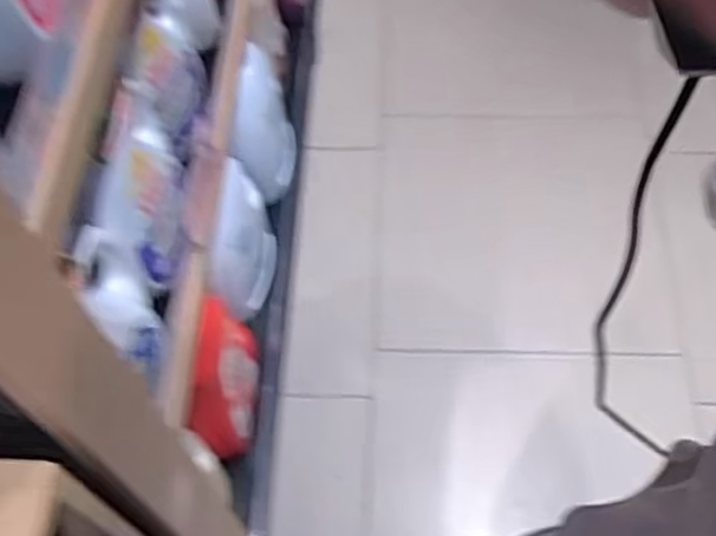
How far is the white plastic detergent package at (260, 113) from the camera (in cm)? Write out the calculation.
Opposite edges: (264, 50), (264, 199)
Real size ≈ 26.5 cm
Apparent size = 199 - 50 = 149 px
Focal length ≈ 800 px
Distance from the camera = focal length · real size / apparent size = 800 · 26.5 / 149 = 142.3 cm
